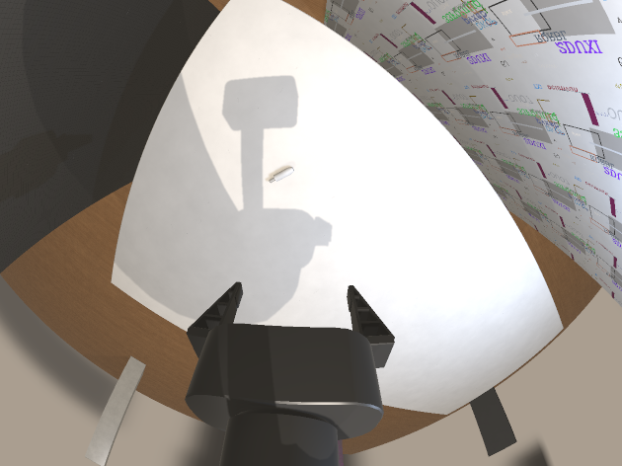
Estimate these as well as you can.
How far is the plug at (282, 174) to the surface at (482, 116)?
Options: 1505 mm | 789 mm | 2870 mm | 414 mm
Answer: 789 mm
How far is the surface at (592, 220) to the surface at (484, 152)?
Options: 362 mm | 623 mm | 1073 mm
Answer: 623 mm
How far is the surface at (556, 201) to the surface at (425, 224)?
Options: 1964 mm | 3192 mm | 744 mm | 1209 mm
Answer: 744 mm
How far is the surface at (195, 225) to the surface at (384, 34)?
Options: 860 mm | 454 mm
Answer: 860 mm
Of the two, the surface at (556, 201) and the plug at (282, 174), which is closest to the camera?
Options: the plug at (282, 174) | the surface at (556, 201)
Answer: the plug at (282, 174)
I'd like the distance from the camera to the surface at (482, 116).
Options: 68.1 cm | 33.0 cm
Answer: 68.1 cm
